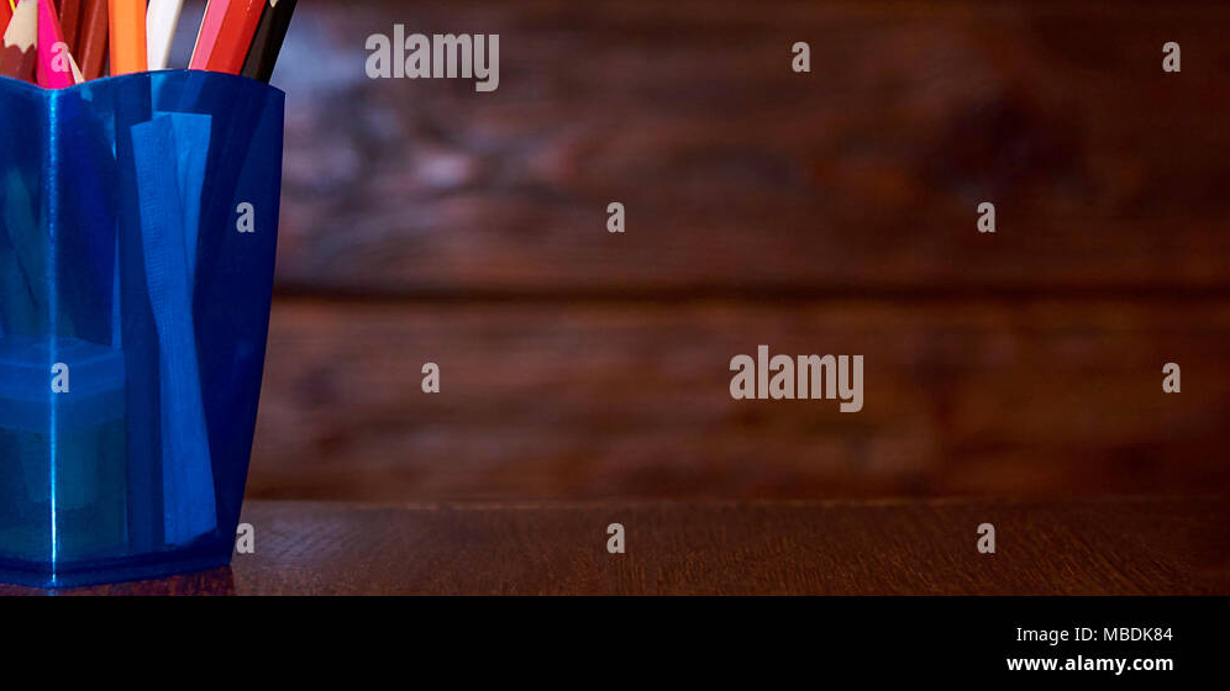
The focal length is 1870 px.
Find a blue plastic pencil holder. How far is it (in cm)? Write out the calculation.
Location: (68, 314)
Edges: (63, 583), (73, 86)
Span in the image = sqrt((73 - 63)^2 + (583 - 86)^2) = 497 px
True span ≈ 9.1 cm
Depth = focal length * true span / span in the image = 1870 * 9.1 / 497 = 34.2 cm
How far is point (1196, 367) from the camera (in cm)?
45.3
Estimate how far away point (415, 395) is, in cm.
44.6
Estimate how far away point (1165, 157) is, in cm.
45.5
